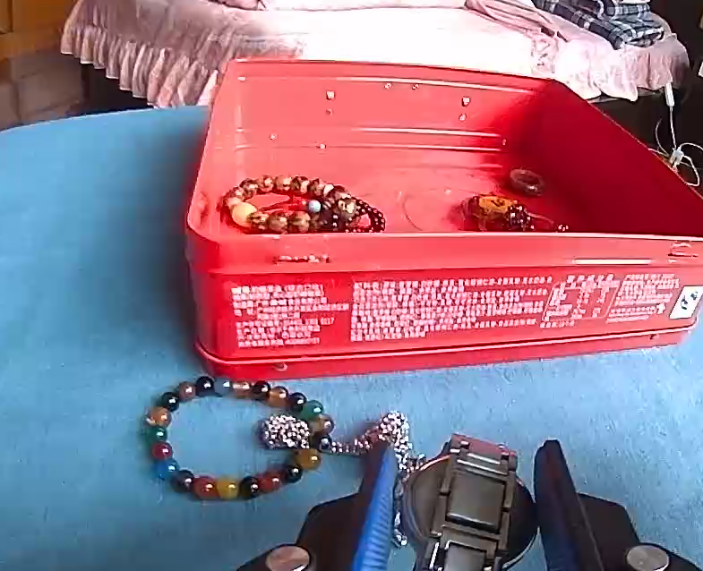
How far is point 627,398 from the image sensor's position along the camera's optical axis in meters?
0.222

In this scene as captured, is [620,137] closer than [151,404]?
No

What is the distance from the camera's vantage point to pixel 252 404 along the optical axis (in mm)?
213

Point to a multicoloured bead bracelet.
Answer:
(234, 444)

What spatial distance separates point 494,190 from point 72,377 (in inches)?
11.38

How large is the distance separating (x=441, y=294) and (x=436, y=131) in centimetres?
23.6

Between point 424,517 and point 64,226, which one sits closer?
point 424,517

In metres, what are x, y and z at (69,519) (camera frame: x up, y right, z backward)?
(-0.079, -0.104, -0.165)

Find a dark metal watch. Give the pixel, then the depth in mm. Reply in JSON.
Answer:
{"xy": [462, 533], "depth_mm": 96}

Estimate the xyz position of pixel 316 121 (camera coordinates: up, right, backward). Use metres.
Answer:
(0.119, -0.028, -0.390)

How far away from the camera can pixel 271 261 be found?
0.188 metres

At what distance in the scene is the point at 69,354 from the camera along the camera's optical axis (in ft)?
0.741

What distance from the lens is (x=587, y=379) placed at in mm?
232

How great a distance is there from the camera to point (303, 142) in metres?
0.398

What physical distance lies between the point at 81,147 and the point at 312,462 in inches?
13.19

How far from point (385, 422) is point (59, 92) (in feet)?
8.688

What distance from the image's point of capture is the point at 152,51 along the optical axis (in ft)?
4.317

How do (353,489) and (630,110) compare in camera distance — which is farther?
(630,110)

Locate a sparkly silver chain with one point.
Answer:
[287,433]

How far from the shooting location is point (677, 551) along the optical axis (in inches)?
6.27
